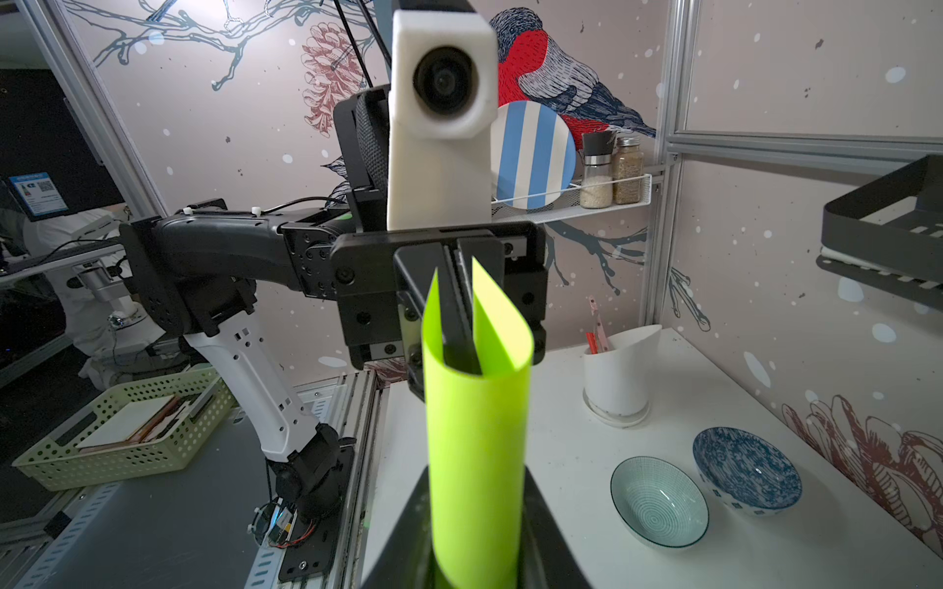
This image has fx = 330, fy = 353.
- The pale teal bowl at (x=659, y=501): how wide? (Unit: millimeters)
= 105
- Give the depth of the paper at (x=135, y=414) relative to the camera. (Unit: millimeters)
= 755
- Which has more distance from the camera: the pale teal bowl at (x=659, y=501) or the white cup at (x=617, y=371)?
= white cup
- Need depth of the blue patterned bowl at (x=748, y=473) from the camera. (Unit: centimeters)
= 48.3
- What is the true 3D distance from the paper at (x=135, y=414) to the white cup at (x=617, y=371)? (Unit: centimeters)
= 103.9
